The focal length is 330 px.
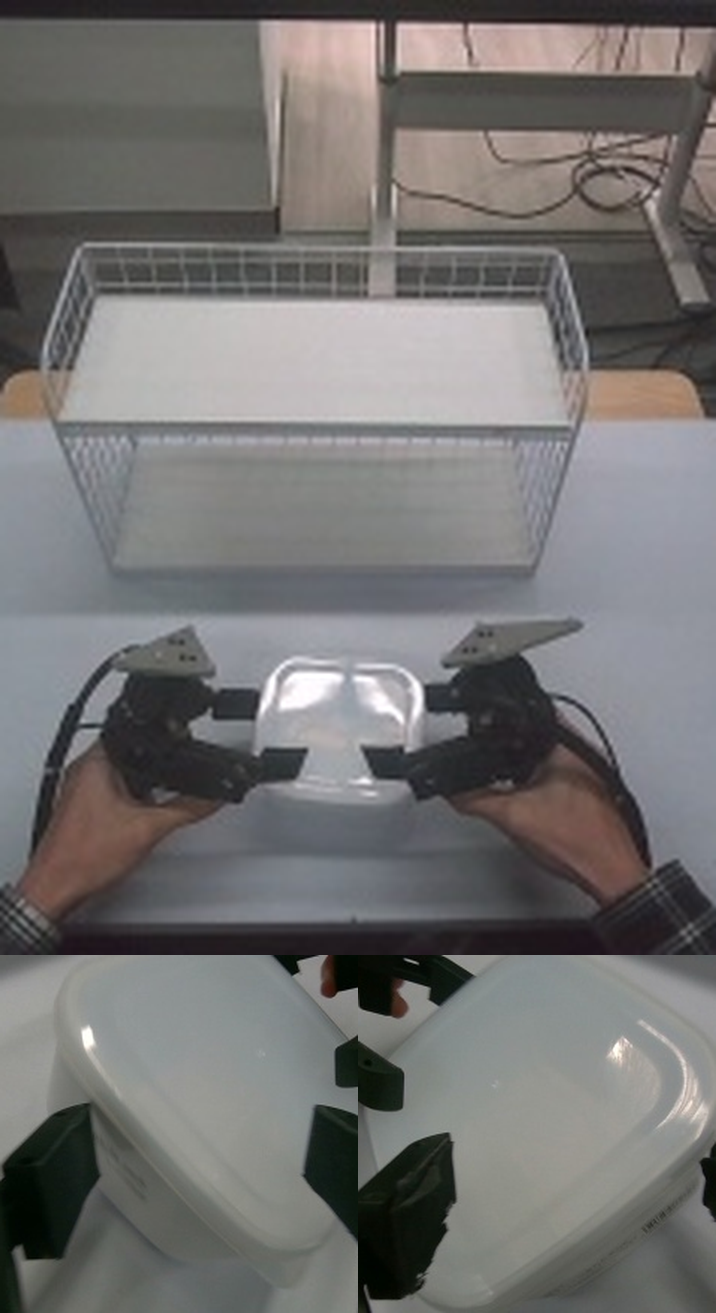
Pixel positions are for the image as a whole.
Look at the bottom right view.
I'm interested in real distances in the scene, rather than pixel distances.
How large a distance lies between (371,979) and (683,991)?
18.0 cm

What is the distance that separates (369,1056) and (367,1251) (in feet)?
0.243

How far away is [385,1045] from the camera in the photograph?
27.9 centimetres

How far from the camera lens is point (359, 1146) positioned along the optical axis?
9.07 inches

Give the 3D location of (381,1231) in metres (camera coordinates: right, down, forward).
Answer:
(-0.029, 0.018, 0.062)

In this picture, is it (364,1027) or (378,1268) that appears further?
(364,1027)

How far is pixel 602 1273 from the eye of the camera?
13.8 centimetres

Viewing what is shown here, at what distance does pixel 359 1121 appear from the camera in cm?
24.3

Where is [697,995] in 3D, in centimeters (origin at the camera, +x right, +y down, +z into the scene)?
(9.7, -8.4, 19.1)

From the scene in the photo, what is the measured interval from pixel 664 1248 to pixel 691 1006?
14.1cm

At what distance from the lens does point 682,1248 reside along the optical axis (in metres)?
0.133

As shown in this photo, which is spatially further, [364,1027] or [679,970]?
[364,1027]

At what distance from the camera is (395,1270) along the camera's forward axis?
63 mm

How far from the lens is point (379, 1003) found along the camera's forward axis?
7.67 inches

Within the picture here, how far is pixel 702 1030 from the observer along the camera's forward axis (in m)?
0.179

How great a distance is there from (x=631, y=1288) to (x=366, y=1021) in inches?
12.40
